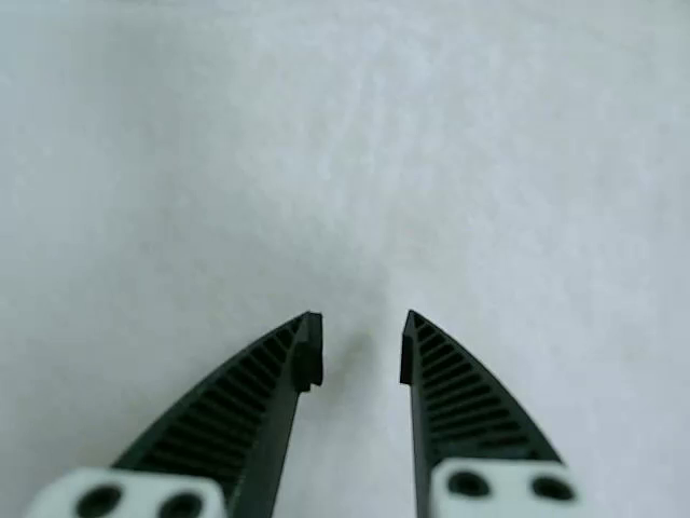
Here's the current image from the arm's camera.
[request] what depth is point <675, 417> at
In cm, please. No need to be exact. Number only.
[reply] 13
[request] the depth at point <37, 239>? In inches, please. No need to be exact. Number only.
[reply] 7
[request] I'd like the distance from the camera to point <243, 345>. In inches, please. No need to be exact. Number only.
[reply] 6
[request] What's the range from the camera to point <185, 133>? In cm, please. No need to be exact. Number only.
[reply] 16
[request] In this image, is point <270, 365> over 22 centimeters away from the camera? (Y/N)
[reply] N.
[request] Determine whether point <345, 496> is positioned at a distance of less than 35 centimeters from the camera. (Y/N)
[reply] Y.
